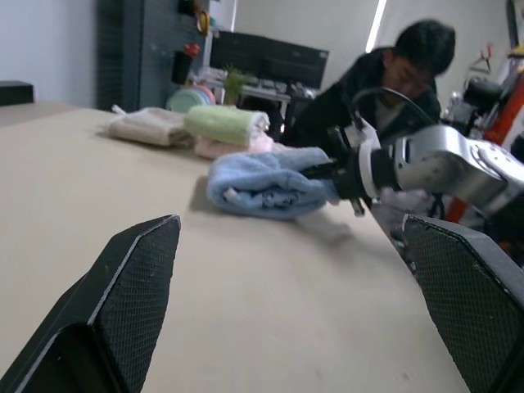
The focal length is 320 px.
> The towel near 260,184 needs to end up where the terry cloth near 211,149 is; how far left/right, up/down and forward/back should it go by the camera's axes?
8.5 cm to the left, 6.9 cm up and 17.2 cm forward
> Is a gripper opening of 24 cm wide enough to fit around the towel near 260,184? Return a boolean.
true
